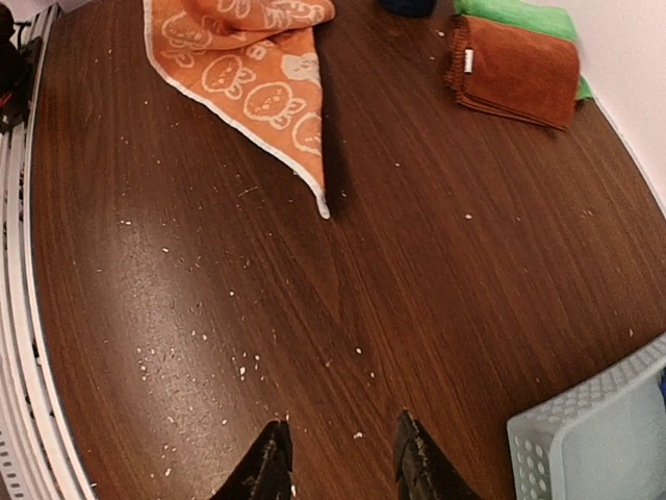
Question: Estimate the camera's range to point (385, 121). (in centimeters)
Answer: 32.6 cm

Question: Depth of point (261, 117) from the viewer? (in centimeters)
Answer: 30.3 cm

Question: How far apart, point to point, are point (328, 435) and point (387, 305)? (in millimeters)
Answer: 112 mm

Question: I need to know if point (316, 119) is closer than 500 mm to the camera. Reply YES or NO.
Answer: YES

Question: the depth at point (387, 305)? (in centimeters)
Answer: 27.4 cm

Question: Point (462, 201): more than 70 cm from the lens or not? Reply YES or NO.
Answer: NO

